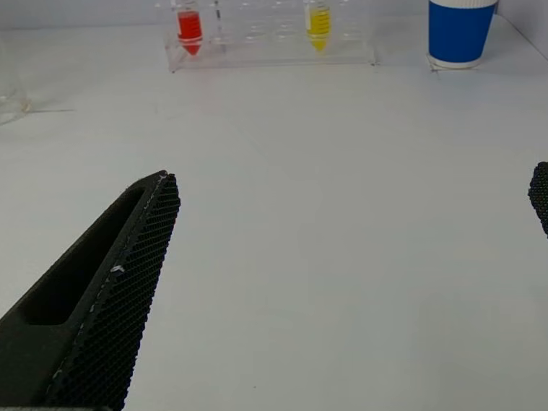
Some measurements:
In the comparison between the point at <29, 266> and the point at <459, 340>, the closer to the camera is the point at <459, 340>.
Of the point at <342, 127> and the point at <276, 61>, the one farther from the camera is the point at <276, 61>.
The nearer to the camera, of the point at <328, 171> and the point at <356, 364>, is the point at <356, 364>.
